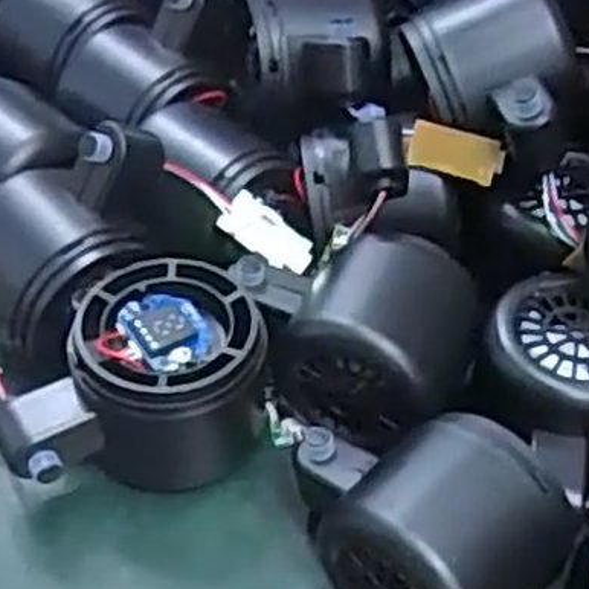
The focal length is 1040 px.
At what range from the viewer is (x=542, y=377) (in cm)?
31.1

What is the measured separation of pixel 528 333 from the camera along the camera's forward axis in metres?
0.32

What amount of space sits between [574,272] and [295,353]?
0.10m

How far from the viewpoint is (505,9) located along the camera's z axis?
0.35 metres

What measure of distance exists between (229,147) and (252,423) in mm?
98

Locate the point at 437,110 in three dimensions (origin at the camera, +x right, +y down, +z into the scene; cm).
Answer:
(4.9, -6.3, 35.6)

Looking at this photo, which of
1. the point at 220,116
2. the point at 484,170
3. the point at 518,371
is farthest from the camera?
the point at 220,116

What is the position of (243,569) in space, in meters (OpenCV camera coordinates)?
(-0.016, 0.084, 0.319)

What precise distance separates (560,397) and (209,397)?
4.10 inches

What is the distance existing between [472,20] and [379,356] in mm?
128

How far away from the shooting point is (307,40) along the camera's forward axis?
1.251 feet

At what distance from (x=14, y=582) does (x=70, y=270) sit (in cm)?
9.6

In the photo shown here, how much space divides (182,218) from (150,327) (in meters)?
0.05

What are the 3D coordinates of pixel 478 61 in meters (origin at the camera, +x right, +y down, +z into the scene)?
(0.064, -0.080, 0.360)

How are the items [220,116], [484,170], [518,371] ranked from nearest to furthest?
[518,371] → [484,170] → [220,116]

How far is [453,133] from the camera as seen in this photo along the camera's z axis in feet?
1.15

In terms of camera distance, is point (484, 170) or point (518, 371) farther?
point (484, 170)

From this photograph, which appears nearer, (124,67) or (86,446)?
(86,446)

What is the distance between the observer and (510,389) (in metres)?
0.32

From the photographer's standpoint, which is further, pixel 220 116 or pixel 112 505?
pixel 220 116

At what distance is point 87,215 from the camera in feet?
1.13

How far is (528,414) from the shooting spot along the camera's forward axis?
0.32m

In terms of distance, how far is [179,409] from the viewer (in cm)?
30.7
